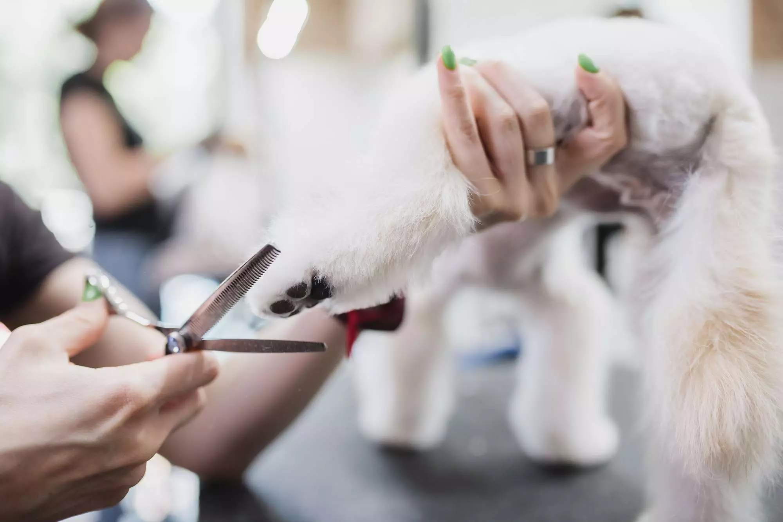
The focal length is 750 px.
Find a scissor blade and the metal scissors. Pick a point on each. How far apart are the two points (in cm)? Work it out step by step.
Scissor blade: pixel (260, 346), depth ≈ 42.4 cm
Metal scissors: pixel (211, 313), depth ≈ 41.1 cm
Gap across the image ≈ 3.1 cm
Depth gap = 42.4 - 41.1 = 1.3 cm
Straight-line distance = sqrt(gap across the image^2 + depth gap^2) = sqrt(3.1^2 + 1.3^2) = 3.4 cm
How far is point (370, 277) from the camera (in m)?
0.40
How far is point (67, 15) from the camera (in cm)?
54.0
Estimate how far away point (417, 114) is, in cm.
42.6
